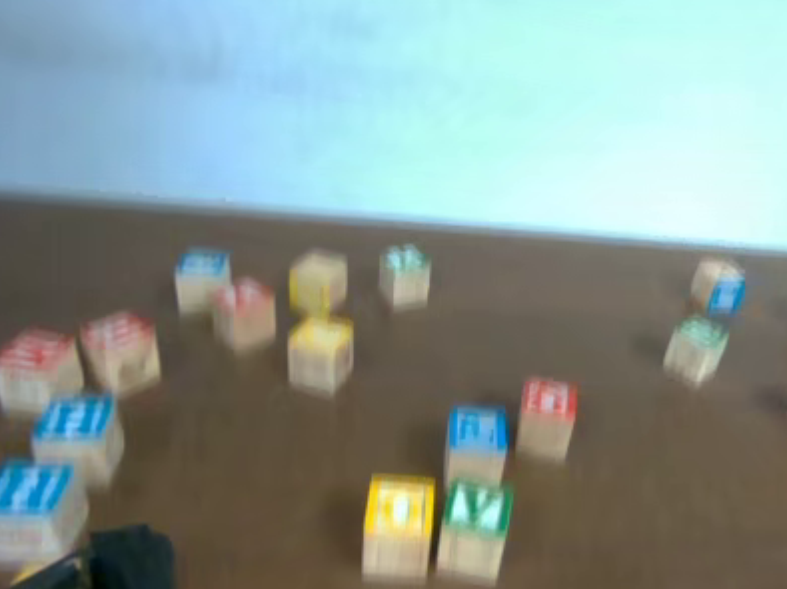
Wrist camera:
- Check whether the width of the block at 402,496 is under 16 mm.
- no
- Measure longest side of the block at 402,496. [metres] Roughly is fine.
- I'd say 0.05 m.
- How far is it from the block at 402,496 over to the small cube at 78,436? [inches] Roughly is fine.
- approx 6 in
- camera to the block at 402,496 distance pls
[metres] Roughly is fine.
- It's 0.30 m away.
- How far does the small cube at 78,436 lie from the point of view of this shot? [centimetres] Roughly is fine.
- About 30 cm from the camera.
